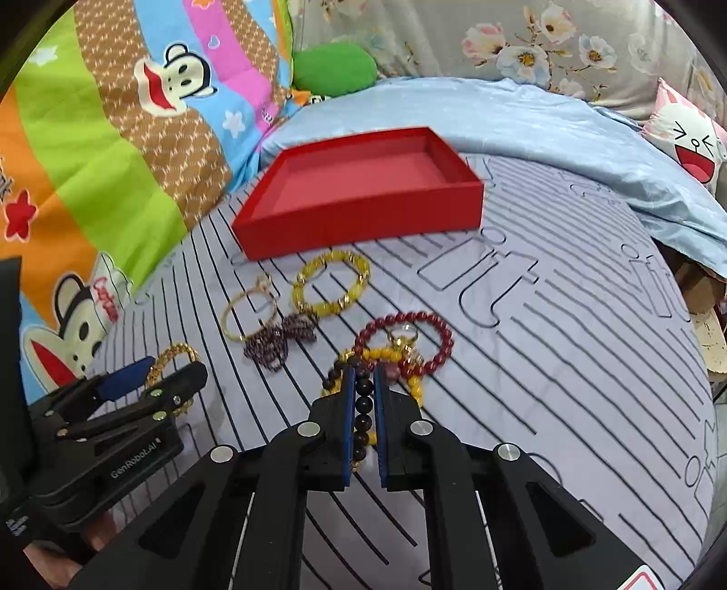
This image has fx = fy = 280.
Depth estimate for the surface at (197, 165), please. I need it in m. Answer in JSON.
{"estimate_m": 0.366}
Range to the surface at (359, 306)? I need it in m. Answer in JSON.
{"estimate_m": 0.217}
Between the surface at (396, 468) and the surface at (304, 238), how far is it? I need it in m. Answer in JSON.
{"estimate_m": 0.235}
